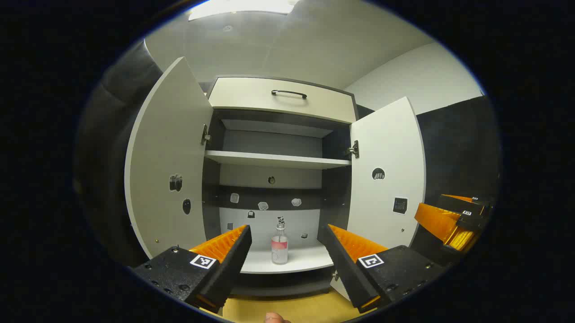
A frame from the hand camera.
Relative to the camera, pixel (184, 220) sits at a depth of twenty-three centimetres.
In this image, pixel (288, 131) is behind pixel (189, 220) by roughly thirty-nine centimetres.
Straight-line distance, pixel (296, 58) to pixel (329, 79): sixty-three centimetres.
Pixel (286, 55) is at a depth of one hundred twenty-seven centimetres.
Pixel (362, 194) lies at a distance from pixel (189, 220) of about forty-seven centimetres.
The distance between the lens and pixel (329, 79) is one hundred seventy centimetres.
